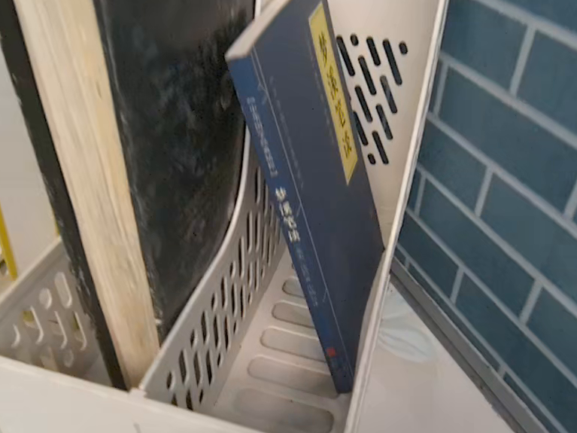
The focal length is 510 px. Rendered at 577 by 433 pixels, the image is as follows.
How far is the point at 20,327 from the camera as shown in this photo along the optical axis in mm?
244

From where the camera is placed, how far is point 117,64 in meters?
0.16

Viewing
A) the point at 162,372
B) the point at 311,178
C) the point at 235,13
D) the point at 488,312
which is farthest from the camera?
the point at 488,312

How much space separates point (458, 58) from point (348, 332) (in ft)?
0.64

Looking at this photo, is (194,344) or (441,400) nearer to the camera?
(194,344)

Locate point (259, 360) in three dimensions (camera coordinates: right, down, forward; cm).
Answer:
(-1.8, 8.6, 31.4)

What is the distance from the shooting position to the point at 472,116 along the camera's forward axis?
0.35m

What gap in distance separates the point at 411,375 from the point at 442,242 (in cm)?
12.9

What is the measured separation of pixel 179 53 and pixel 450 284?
0.978 ft

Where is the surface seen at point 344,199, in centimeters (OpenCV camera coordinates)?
(3.4, -0.8, 30.6)

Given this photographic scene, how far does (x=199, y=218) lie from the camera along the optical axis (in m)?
0.23

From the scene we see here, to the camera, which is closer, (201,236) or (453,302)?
(201,236)

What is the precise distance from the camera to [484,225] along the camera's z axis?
1.192ft

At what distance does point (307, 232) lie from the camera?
246mm

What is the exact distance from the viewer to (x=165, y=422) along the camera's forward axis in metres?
0.19

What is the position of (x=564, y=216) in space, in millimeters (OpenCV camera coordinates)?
(163, 1, 300)

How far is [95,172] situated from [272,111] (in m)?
0.08

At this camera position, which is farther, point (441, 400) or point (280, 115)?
point (441, 400)

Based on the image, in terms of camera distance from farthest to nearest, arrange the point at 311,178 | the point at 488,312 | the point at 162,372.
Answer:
1. the point at 488,312
2. the point at 311,178
3. the point at 162,372

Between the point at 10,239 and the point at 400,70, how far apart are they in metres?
0.27

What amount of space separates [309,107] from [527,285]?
192 mm

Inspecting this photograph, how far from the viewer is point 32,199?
0.24m

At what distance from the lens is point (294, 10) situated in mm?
260
